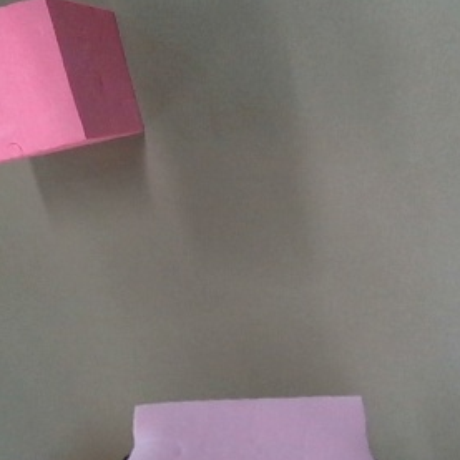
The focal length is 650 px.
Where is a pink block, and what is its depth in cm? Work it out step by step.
Position in the image: (32, 70)
Edge pixels: (15, 4), (52, 152)
Size in pixels = √((52 − 15)² + (152 − 4)²) = 153 px
Physical size ≈ 6.0 cm
Distance from the camera = focal length × physical size ÷ size in pixels = 650 × 6.0 ÷ 153 = 25.5 cm
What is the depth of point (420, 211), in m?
0.31
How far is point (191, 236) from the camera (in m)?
0.33
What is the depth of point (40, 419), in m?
0.38
